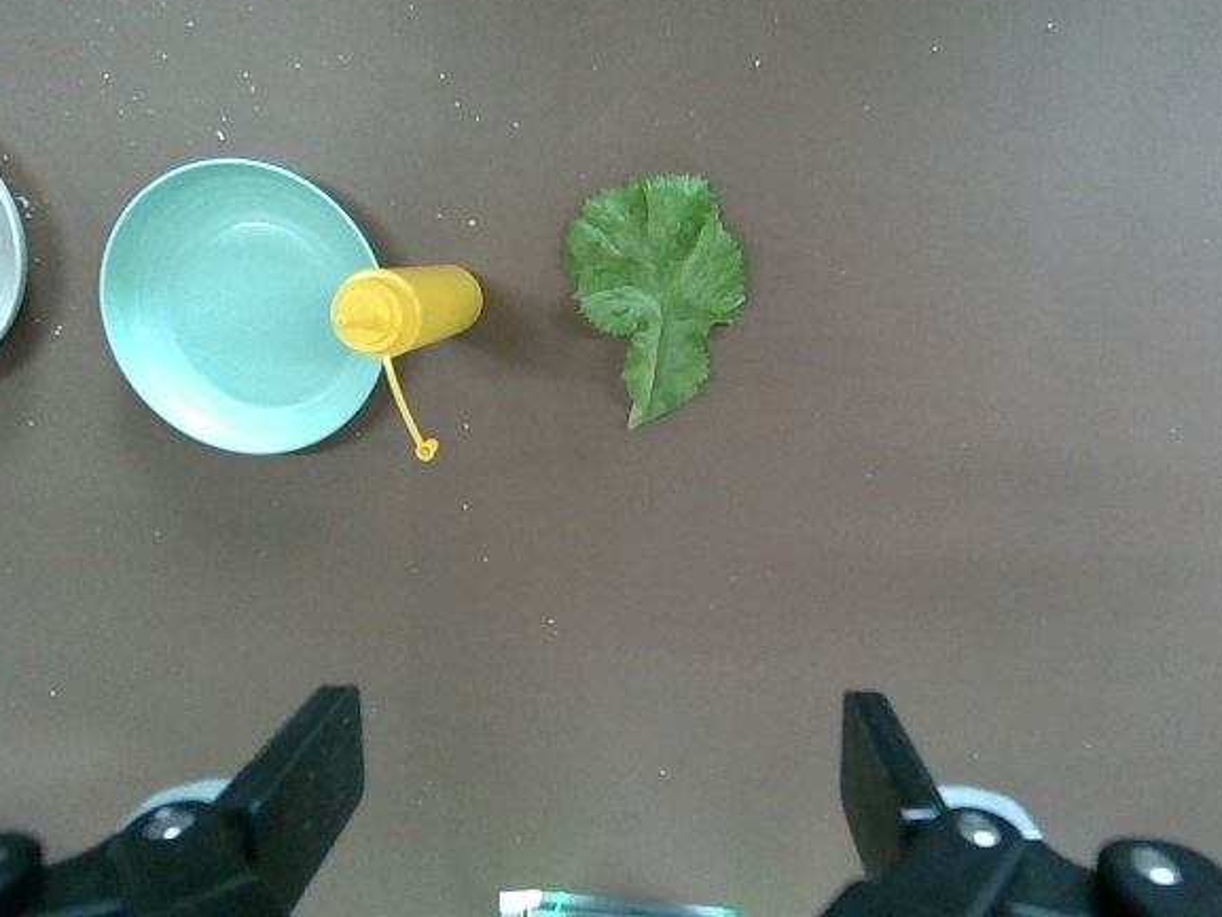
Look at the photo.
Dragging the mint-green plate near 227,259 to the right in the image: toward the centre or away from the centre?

toward the centre

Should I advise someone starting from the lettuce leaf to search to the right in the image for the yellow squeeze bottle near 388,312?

no

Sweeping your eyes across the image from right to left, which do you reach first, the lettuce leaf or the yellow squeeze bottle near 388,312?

the lettuce leaf

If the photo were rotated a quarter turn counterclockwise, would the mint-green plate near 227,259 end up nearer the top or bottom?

bottom

